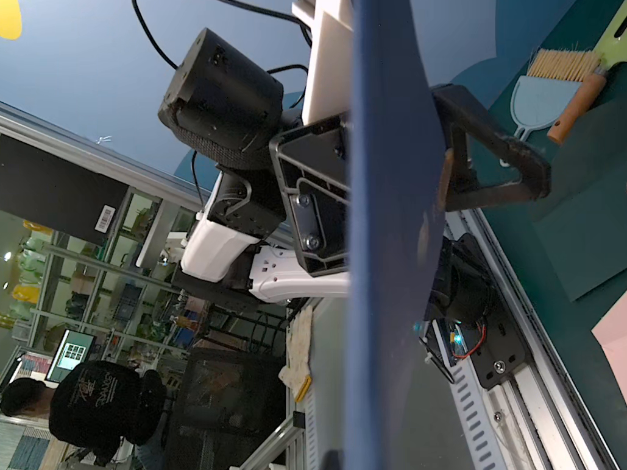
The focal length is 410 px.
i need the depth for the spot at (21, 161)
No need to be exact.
I'd say 0.79 meters.
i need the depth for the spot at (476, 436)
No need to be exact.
I'd say 0.46 meters.
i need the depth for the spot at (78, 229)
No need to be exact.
I'd say 0.83 meters.
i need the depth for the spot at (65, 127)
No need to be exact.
I'd say 0.70 meters.
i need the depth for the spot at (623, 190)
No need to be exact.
I'd say 0.41 meters.
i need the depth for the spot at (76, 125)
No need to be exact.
I'd say 0.70 meters.
